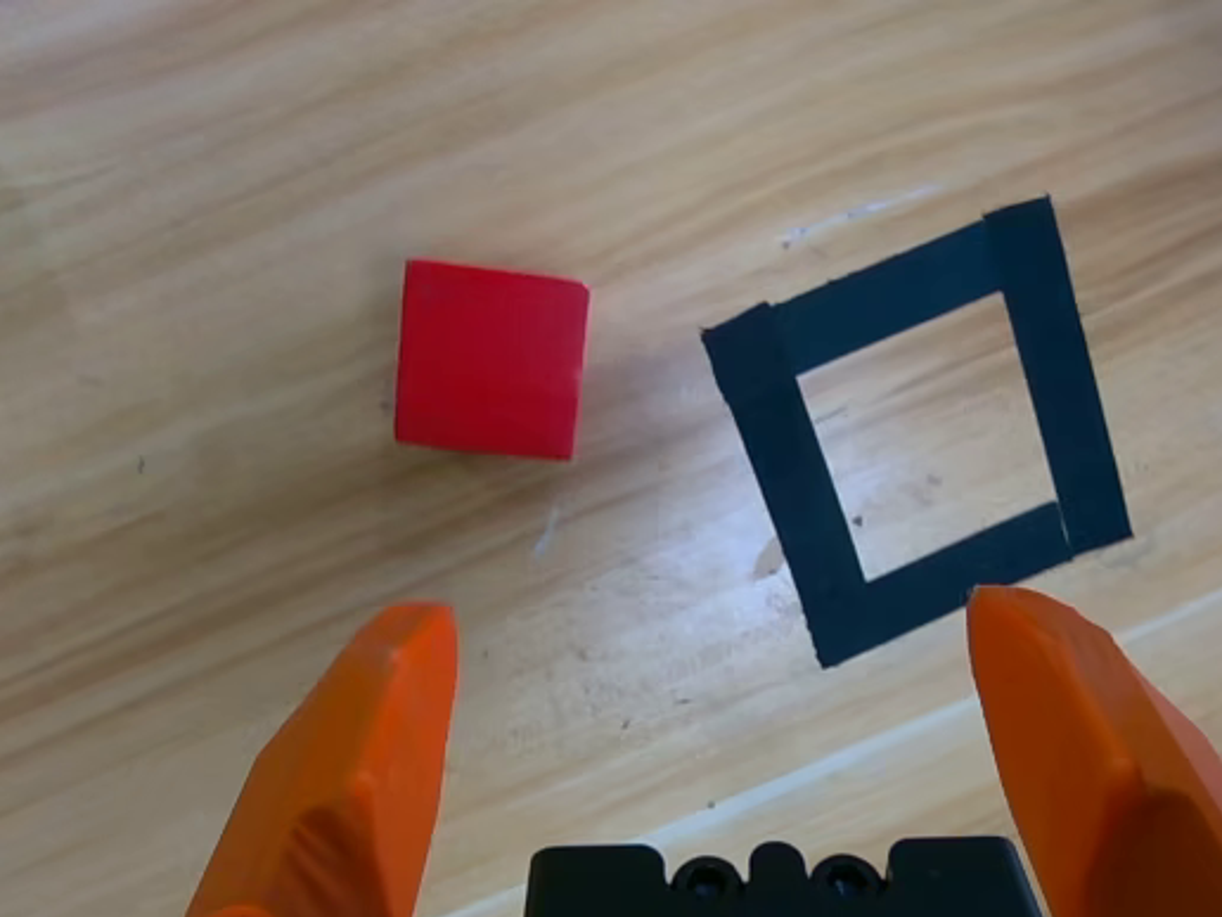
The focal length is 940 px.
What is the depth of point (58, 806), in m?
0.26
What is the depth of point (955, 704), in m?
0.28
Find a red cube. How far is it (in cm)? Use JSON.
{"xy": [496, 356], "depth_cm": 20.4}
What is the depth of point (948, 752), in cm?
28.6
